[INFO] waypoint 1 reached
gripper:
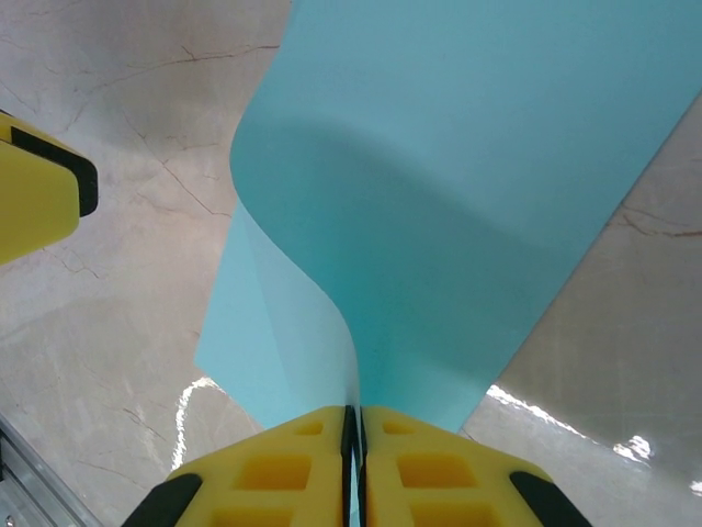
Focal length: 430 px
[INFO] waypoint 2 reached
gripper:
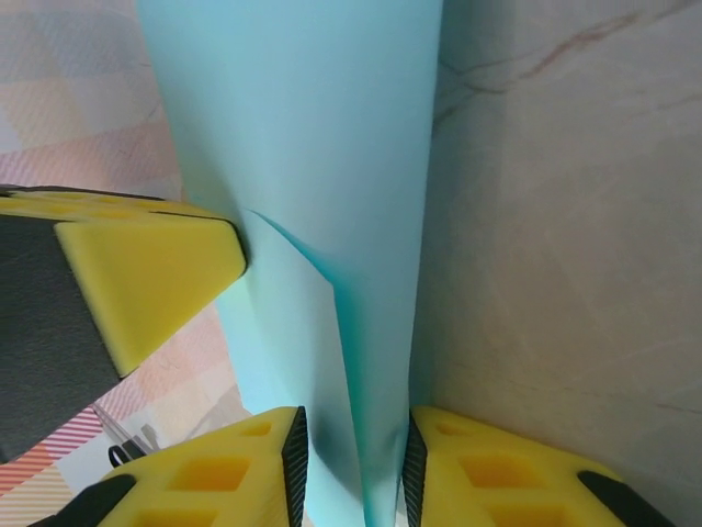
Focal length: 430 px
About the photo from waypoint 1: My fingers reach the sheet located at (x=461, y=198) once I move 1.0 in right, 1.6 in up and 1.3 in forward.
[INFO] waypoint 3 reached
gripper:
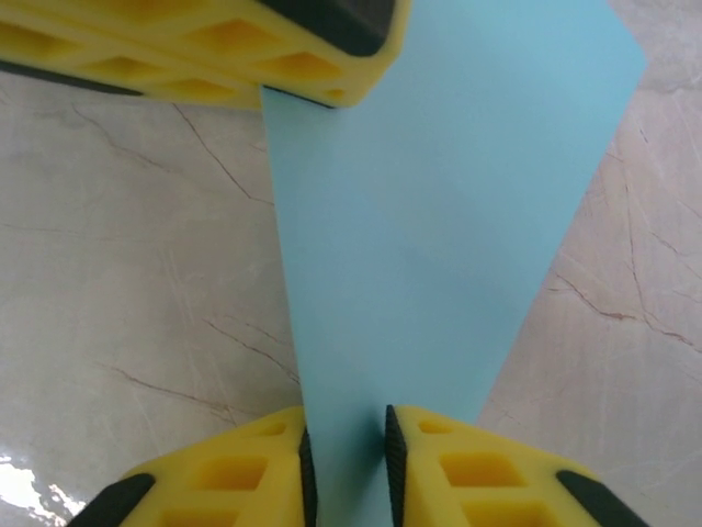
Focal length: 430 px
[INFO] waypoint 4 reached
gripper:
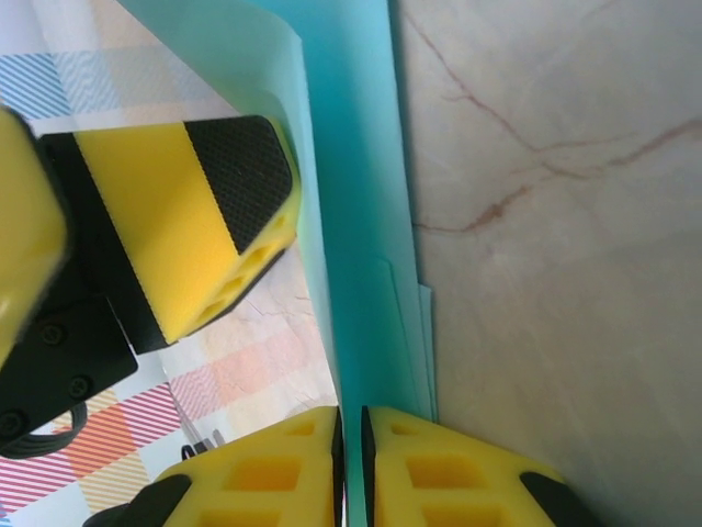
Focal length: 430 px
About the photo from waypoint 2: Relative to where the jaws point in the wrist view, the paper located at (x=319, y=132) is 2.4 in up.
